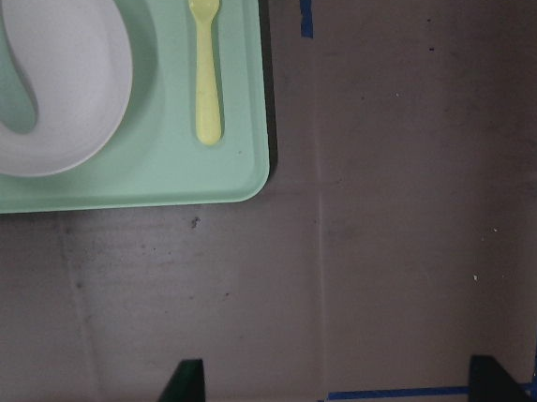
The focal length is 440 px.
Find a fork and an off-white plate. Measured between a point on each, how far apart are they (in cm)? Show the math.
Fork: pixel (204, 2), depth ≈ 36.2 cm
Off-white plate: pixel (67, 33), depth ≈ 36.8 cm
Difference in the image plane ≈ 12.0 cm
Depth difference = 36.8 − 36.2 = 0.6 cm
Distance = √(difference in the image plane² + depth difference²) = √(12.0² + 0.6²) = 12.0 cm
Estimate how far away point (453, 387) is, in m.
0.47
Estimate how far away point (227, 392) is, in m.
0.47
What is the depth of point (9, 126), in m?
0.39
